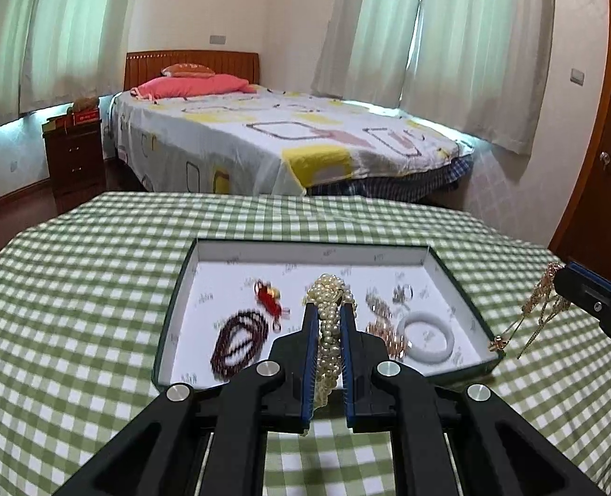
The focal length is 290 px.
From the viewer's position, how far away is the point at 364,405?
6.4 centimetres

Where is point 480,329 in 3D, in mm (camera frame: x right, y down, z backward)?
(198, 95, -278)

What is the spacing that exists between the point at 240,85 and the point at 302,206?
6.358 feet

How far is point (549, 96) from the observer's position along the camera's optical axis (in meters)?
1.031

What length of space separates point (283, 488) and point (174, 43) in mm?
2827

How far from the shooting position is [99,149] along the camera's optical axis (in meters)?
1.585

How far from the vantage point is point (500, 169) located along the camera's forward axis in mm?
1426

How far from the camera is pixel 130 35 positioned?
152.9 centimetres

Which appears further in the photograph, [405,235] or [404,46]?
[404,46]

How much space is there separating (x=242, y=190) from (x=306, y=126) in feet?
1.236

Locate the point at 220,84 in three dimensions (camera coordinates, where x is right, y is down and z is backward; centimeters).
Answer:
(-67.3, -122.9, -189.2)

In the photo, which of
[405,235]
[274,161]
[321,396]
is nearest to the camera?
[321,396]

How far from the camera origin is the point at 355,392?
69mm

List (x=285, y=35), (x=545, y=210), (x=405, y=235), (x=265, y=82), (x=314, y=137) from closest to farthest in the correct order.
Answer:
(x=405, y=235) → (x=314, y=137) → (x=545, y=210) → (x=285, y=35) → (x=265, y=82)

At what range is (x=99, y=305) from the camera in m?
0.276

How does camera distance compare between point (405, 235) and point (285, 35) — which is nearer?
point (405, 235)

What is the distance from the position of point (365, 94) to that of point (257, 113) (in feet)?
3.555

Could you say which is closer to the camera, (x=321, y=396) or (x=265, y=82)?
(x=321, y=396)

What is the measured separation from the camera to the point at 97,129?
149.5 cm

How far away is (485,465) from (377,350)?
0.052 metres

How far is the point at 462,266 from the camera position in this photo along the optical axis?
42.9cm

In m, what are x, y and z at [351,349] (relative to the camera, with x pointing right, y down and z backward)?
(0.014, 0.032, -0.085)

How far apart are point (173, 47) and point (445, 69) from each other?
85.80 inches
